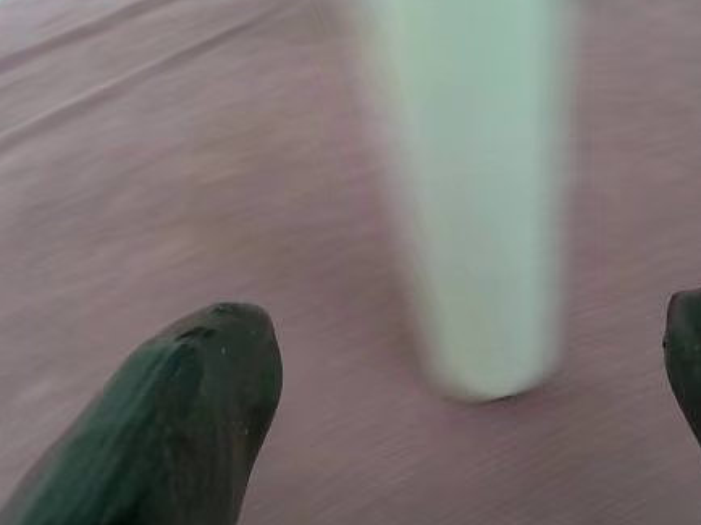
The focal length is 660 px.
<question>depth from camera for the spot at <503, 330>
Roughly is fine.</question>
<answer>15 cm</answer>
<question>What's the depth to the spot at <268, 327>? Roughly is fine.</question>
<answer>10 cm</answer>
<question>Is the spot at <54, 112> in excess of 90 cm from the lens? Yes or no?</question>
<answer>no</answer>
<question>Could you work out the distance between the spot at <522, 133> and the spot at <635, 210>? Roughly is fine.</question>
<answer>11 cm</answer>
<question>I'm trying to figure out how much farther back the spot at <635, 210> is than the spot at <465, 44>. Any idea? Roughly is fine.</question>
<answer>10 cm</answer>
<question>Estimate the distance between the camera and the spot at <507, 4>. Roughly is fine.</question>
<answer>11 cm</answer>
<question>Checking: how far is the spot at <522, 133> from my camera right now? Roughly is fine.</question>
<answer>12 cm</answer>
